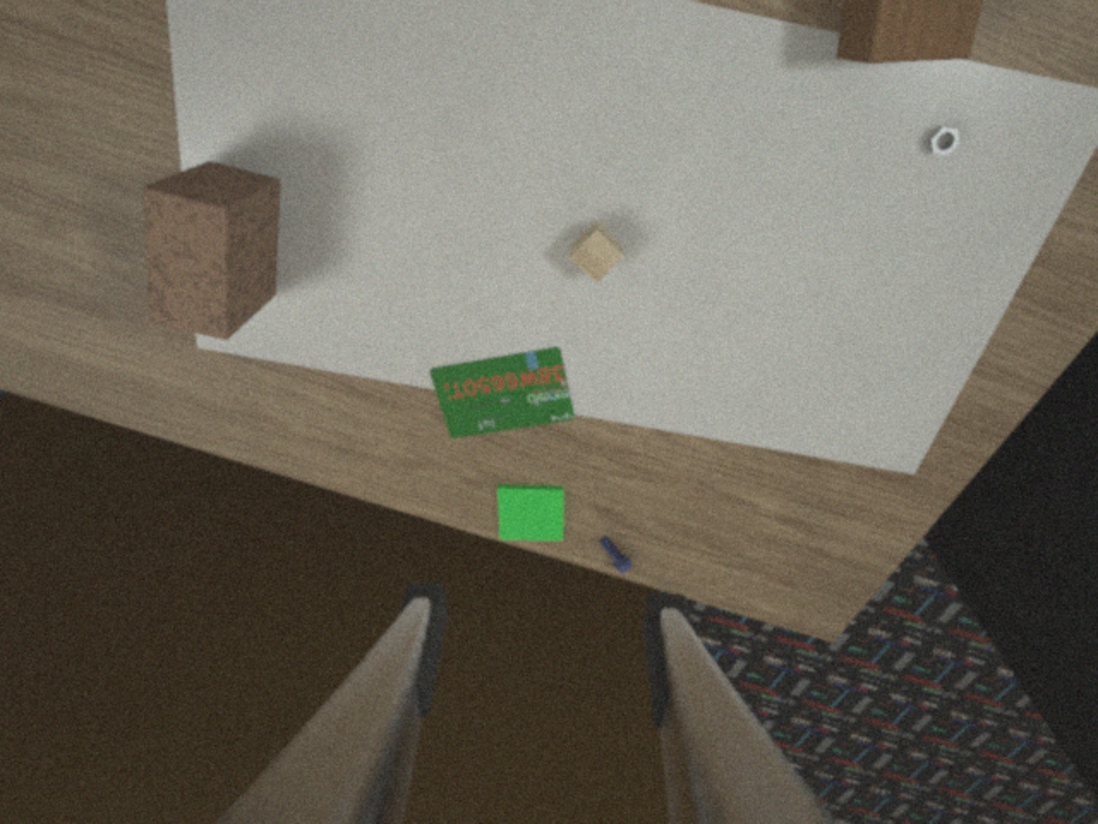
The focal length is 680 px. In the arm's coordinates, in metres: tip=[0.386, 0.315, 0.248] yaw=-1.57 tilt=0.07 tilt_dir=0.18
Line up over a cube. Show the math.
Cube: pixel (596, 251)
Spot straight below the gripper: (566, 242)
Offset right in the picture: about 0.017 m
Offset up in the picture: about 0.002 m
Picture right, in the arm's axes = (cos(yaw), sin(yaw)) = (cos(-1.57), sin(-1.57)) = (0.001, -1.000)
Picture up, in the arm's axes = (-sin(yaw), cos(yaw)) = (1.000, 0.001)
Move = offset right * picture right + offset up * picture up = 0.017 * (0.001, -1.000) + 0.002 * (1.000, 0.001) = (0.002, -0.017) m
Target = tip + move = (0.386, 0.315) + (0.002, -0.017) = (0.388, 0.298) m
Length of the move = sqrt(0.002^2 + (-0.017)^2) = 0.017 m
Already lined up (within 0.02 m)? 0.017 < 0.02, so yes
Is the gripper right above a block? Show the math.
Block: pixel (906, 30)
Spot straight below the gripper: (566, 242)
Offset right in the picture: about 0.143 m
Offset up in the picture: about 0.113 m
Picture right, in the arm's axes = (cos(yaw), sin(yaw)) = (cos(-1.57), sin(-1.57)) = (0.001, -1.000)
Picture up, in the arm's axes = (-sin(yaw), cos(yaw)) = (1.000, 0.001)
Move = offset right * picture right + offset up * picture up = 0.143 * (0.001, -1.000) + 0.113 * (1.000, 0.001) = (0.113, -0.143) m
Target = tip + move = (0.386, 0.315) + (0.113, -0.143) = (0.499, 0.172) m
Length of the move = sqrt(0.113^2 + (-0.143)^2) = 0.182 m
Lined up (within 0.02 m)? 0.182 >= 0.02, so no
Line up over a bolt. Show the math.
Bolt: pixel (616, 555)
Spot straight below the gripper: (566, 242)
Offset right in the picture: about 0.049 m
Offset up in the picture: about -0.226 m
Picture right, in the arm's axes = (cos(yaw), sin(yaw)) = (cos(-1.57), sin(-1.57)) = (0.001, -1.000)
Picture up, in the arm's axes = (-sin(yaw), cos(yaw)) = (1.000, 0.001)
Move = offset right * picture right + offset up * picture up = 0.049 * (0.001, -1.000) + (-0.226) * (1.000, 0.001) = (-0.226, -0.049) m
Target = tip + move = (0.386, 0.315) + (-0.226, -0.049) = (0.160, 0.266) m
Length of the move = sqrt((-0.226)^2 + (-0.049)^2) = 0.231 m
Already lined up (within 0.02 m)? 0.231 >= 0.02, so no
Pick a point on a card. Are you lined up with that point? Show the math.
Card: pixel (503, 392)
Spot straight below the gripper: (566, 242)
Offset right in the picture: about -0.035 m
Offset up in the picture: about -0.100 m
Picture right, in the arm's axes = (cos(yaw), sin(yaw)) = (cos(-1.57), sin(-1.57)) = (0.001, -1.000)
Picture up, in the arm's axes = (-sin(yaw), cos(yaw)) = (1.000, 0.001)
Move = offset right * picture right + offset up * picture up = -0.035 * (0.001, -1.000) + (-0.100) * (1.000, 0.001) = (-0.100, 0.035) m
Target = tip + move = (0.386, 0.315) + (-0.100, 0.035) = (0.286, 0.350) m
Length of the move = sqrt((-0.100)^2 + 0.035^2) = 0.106 m
Lined up (within 0.02 m)? 0.106 >= 0.02, so no
